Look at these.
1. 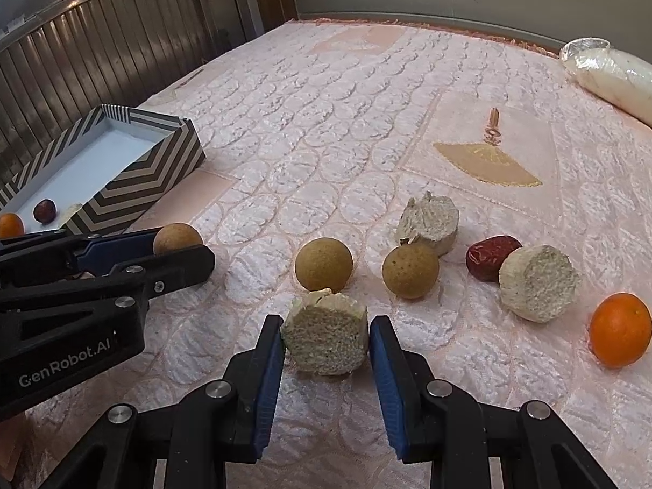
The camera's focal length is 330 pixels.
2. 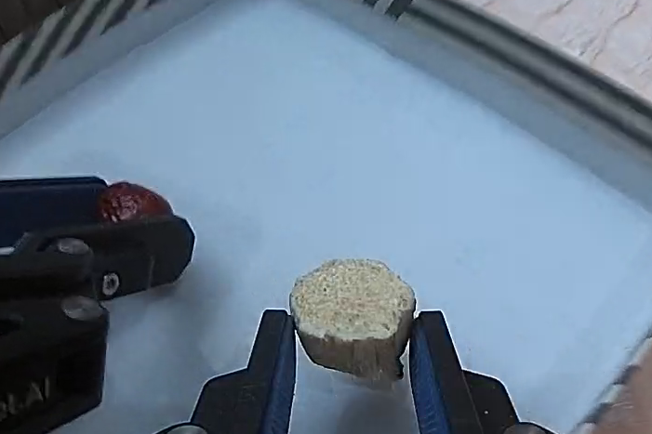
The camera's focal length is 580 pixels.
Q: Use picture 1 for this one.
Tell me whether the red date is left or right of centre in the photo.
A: right
